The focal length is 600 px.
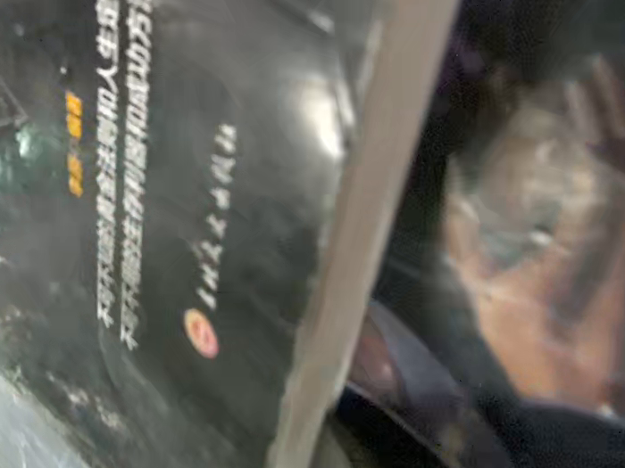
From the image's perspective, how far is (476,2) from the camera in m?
0.070

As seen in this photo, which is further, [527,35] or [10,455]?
[10,455]

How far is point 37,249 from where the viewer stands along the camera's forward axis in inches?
3.94

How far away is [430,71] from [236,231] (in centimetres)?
2.7

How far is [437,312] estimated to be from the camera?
9.1 cm

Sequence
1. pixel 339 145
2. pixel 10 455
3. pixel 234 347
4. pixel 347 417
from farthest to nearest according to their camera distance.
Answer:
pixel 10 455 > pixel 347 417 > pixel 234 347 > pixel 339 145

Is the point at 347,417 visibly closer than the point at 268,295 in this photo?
No

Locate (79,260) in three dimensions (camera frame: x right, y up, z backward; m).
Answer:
(-0.037, -0.005, -0.095)

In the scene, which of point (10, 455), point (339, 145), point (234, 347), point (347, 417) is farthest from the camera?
point (10, 455)

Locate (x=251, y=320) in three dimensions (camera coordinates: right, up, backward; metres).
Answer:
(-0.008, -0.010, -0.081)

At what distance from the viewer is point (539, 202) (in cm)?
7.8

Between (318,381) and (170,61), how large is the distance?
0.149 feet

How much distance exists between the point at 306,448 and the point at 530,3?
65mm

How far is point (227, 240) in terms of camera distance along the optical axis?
0.251 feet

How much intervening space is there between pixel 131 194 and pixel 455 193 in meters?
0.040

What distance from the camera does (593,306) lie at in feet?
0.264

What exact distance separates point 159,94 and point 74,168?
0.023m

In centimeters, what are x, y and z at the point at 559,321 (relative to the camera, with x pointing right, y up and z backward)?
(2.5, -0.8, -8.3)

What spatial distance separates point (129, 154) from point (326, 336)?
0.108 ft

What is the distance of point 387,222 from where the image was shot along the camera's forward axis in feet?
0.261

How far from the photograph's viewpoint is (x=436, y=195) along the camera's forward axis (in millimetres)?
83

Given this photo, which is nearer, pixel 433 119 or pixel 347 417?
pixel 433 119

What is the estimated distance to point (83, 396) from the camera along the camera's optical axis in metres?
0.114
